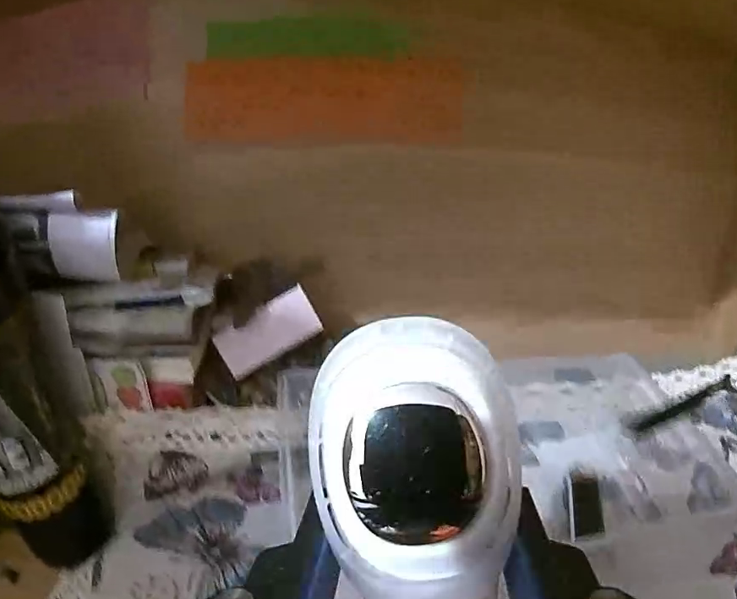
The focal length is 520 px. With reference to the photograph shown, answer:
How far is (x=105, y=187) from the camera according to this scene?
0.36 meters

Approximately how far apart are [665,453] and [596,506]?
0.354 ft

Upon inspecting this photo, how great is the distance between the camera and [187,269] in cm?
34.7

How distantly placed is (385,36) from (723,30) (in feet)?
0.85

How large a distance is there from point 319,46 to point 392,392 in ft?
1.06

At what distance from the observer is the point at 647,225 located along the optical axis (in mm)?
444

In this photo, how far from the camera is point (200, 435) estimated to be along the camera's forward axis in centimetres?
32.8

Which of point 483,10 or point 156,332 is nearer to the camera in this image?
point 156,332

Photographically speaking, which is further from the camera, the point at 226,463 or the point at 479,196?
the point at 479,196

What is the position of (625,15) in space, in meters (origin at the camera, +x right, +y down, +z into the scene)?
(0.200, -0.244, 0.345)

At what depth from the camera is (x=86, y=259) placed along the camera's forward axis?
0.856ft

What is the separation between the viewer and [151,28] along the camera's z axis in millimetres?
311

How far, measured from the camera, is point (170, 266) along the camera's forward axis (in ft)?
1.12

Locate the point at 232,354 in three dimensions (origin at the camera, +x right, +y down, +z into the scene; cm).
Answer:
(-9.3, 3.5, 34.7)

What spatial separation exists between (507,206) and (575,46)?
0.15m

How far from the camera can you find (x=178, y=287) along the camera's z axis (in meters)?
0.31

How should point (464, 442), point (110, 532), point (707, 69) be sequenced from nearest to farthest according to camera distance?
1. point (464, 442)
2. point (110, 532)
3. point (707, 69)

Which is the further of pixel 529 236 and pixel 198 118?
pixel 529 236

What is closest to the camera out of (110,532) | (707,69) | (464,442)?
(464,442)

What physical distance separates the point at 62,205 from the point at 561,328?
43.3 centimetres

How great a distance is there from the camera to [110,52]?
31.2 cm

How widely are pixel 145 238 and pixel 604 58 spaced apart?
1.284 feet

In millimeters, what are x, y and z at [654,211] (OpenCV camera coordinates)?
(269, -92, 439)
